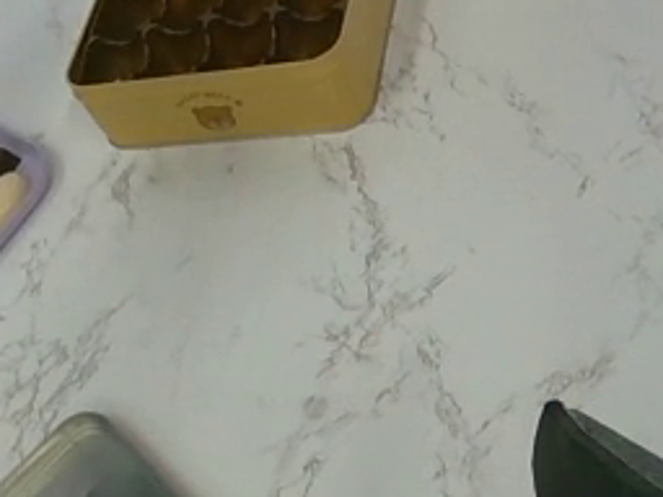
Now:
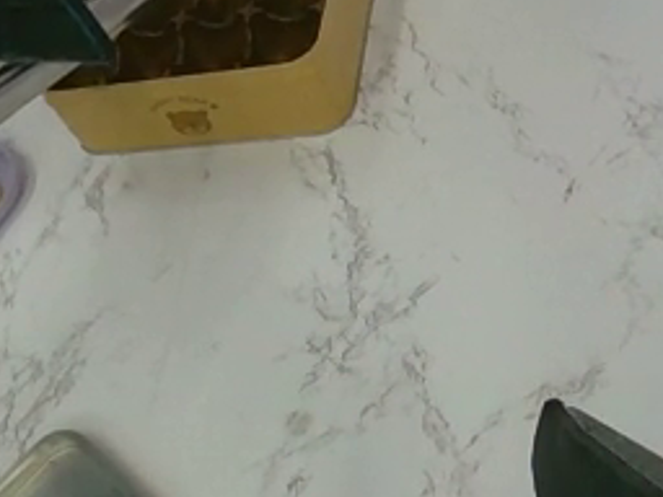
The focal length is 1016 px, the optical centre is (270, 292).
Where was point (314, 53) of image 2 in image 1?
[336, 51]
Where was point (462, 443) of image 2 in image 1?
[474, 428]
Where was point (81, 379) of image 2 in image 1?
[104, 363]
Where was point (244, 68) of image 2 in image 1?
[268, 65]
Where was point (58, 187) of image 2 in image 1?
[85, 180]
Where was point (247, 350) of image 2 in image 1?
[266, 337]
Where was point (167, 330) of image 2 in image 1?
[188, 317]
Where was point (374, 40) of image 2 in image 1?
[395, 40]
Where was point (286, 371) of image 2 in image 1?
[304, 357]
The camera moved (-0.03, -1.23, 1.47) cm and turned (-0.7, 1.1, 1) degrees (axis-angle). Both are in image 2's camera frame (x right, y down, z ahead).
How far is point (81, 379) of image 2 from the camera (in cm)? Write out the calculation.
Same point in image 1: (104, 363)
Lens distortion: small
Without the rotation = (104, 363) rotated by (0.7, -1.1, -1) degrees = (85, 354)
Shift in y = 354 - 379 = -25 px
Pixels from centre = 354 - 292 = 62 px
Depth = (focal length × move down - pixels from centre × move ahead) / shift = (1016 × (-1.23) - 62 × 1.47) / (-25) = (-1249.68 - 91.14) / (-25) = -1340.82 / (-25) = 53.6 cm
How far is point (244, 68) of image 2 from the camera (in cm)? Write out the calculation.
Same point in image 1: (268, 65)
Lens distortion: small
Without the rotation = (268, 65) rotated by (0.7, -1.1, -1) degrees = (244, 52)
Shift in y = 52 - 68 = -16 px
Pixels from centre = 52 - 292 = -240 px
Depth = (focal length × move down - pixels from centre × move ahead) / shift = (1016 × (-1.23) - (-240) × 1.47) / (-16) = (-1249.68 - (-352.8)) / (-16) = -896.88 / (-16) = 56.1 cm
